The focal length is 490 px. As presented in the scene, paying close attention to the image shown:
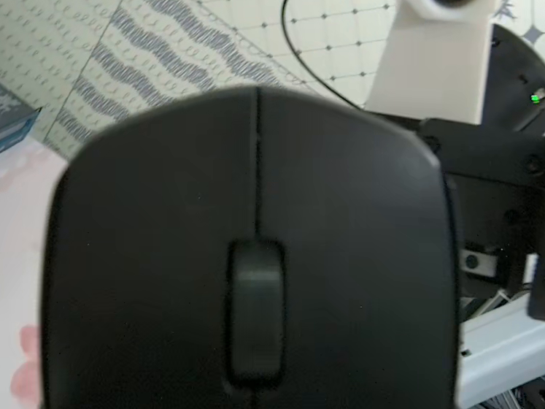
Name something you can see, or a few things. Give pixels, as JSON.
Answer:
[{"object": "black mouse", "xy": [253, 299]}]

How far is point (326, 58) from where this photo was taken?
0.669 m

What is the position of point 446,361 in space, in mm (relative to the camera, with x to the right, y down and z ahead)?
(23, 19, 71)

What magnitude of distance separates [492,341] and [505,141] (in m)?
0.320

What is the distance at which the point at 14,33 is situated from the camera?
663 millimetres

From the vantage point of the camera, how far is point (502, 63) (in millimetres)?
273

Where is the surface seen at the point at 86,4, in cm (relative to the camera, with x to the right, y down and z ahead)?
(-26.3, -26.3, 64.4)

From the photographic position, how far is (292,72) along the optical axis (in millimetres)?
678

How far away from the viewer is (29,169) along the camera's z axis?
0.600 m

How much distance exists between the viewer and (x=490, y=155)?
203 mm

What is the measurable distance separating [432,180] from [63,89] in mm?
728

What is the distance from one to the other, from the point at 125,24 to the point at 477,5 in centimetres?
57.0

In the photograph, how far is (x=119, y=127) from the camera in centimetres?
6.2

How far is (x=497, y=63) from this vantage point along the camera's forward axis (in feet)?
0.894
